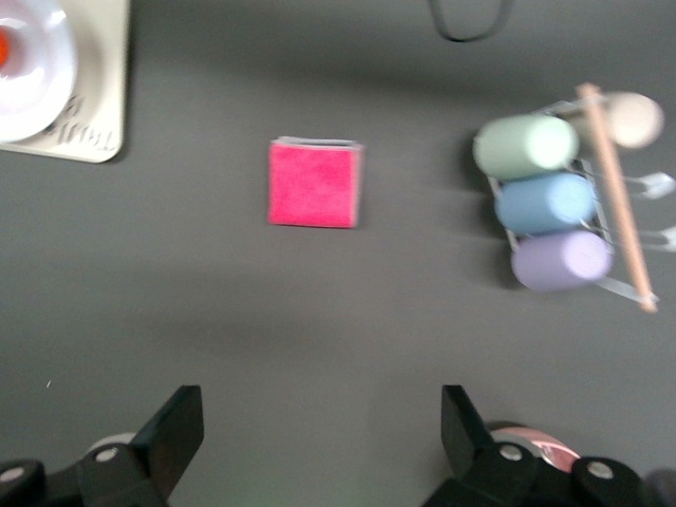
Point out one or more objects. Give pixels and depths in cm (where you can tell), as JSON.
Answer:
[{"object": "plate", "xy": [33, 73], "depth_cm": 56.3}, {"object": "orange", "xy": [3, 48]}]

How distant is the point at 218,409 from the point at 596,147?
25.26 inches

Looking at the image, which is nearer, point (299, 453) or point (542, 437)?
point (542, 437)

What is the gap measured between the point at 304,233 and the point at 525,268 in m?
0.304

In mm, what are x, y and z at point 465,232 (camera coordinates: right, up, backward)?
(179, 32, -594)

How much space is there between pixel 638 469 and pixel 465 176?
0.555 metres

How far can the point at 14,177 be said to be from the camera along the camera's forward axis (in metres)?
0.589

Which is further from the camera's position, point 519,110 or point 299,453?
point 299,453

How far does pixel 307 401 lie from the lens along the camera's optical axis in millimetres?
642

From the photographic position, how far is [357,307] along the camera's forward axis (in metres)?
0.615

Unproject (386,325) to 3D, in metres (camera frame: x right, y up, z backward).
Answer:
(0.067, -0.107, -0.619)

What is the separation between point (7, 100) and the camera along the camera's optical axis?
56.9cm

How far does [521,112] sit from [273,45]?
1.159 feet

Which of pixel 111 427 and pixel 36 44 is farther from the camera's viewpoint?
pixel 111 427

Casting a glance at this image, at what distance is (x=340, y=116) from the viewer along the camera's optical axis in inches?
22.35

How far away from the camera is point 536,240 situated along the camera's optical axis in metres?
0.518

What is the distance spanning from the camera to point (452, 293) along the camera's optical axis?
0.609 m

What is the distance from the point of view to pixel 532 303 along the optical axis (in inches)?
24.05
